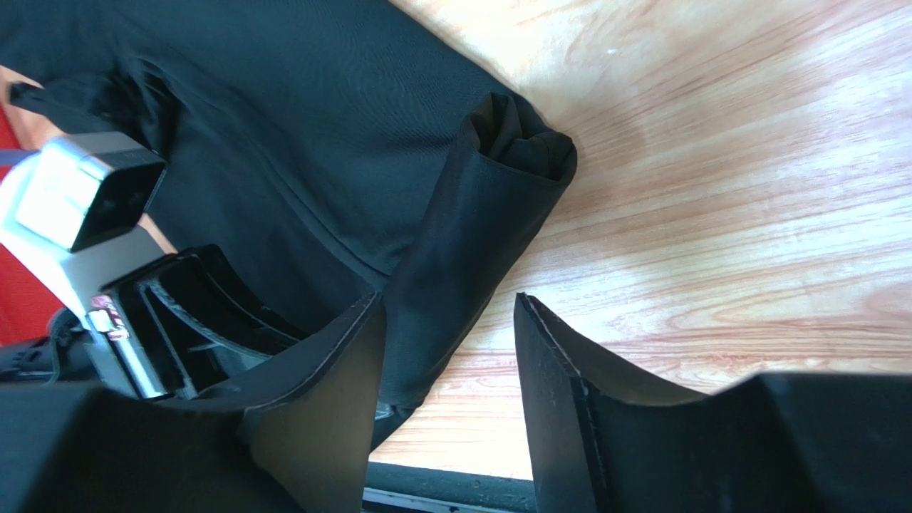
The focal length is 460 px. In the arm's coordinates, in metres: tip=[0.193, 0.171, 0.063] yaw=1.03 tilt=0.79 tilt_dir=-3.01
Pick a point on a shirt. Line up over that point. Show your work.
Shirt: at (471, 224)
Where the gripper would land: (498, 276)
Error right in the image ~ -0.004 m
Error up in the image ~ 0.023 m
Image right, in the arm's axes = (cos(yaw), sin(yaw)) = (cos(1.03), sin(1.03)) = (0.515, 0.857)
Image up, in the arm's axes = (-sin(yaw), cos(yaw)) = (-0.857, 0.515)
Move = error right * image right + error up * image up = -0.004 * (0.515, 0.857) + 0.023 * (-0.857, 0.515) = (-0.022, 0.008) m
Goal = tip + move = (0.193, 0.171) + (-0.022, 0.008) = (0.171, 0.179) m
Distance to move = sqrt((-0.022)**2 + 0.008**2) = 0.023 m
Lined up before moving (within 0.02 m)? 0.023 >= 0.02, so no
